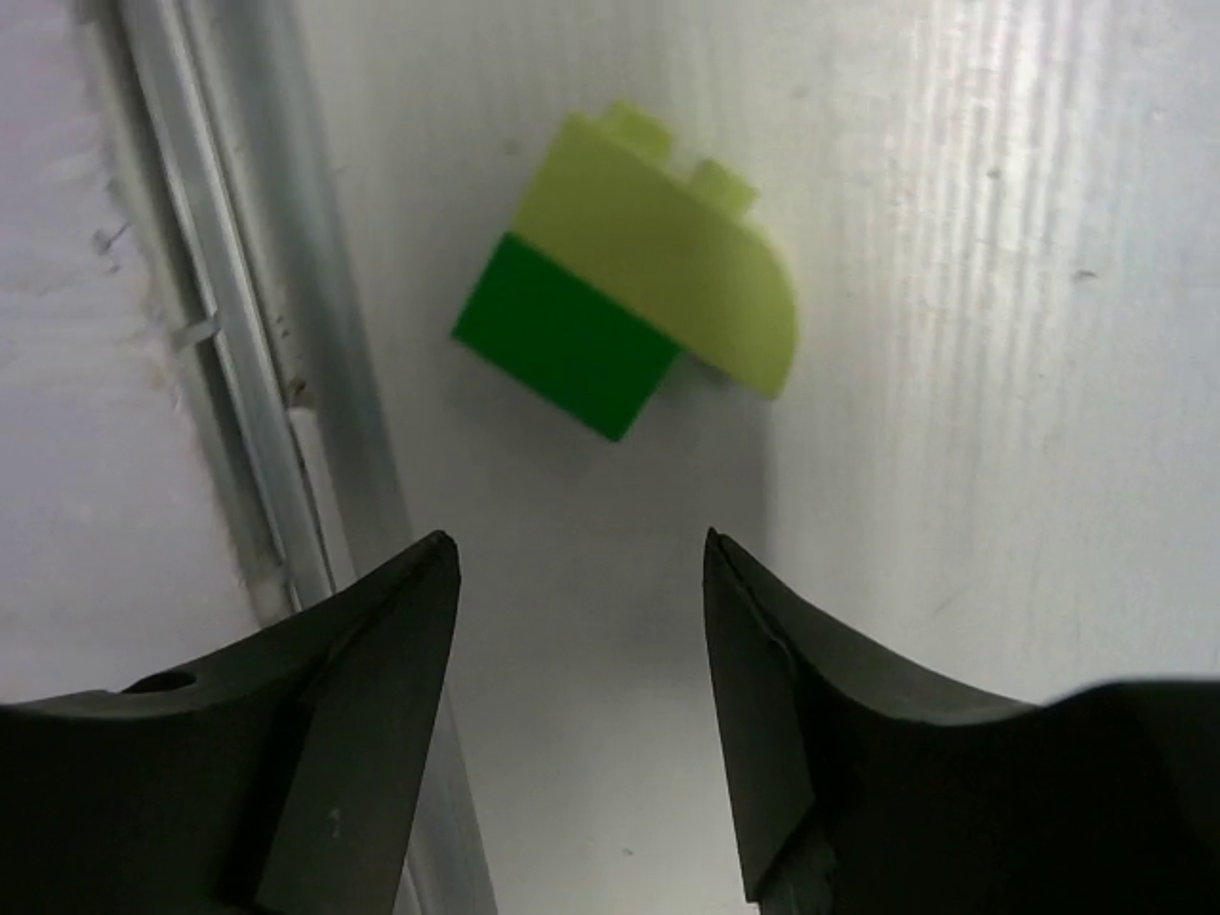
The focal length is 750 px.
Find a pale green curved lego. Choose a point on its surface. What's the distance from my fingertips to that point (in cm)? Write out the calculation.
Where the fingertips would meet: pixel (578, 552), depth ≈ 14.9 cm
Pale green curved lego: pixel (654, 237), depth ≈ 10.5 cm
Ahead = object depth - fingertip depth = 10.5 - 14.9 = -4.4 cm
Right of the fingertips ≈ 1.3 cm
Down from the fingertips ≈ -4.9 cm
Distance = √(ahead² + right² + down²) = √((-4.4)² + 1.3² + (-4.9)²) = 6.7 cm
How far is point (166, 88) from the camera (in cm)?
14.7
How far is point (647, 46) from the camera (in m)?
0.124
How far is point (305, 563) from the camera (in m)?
0.176
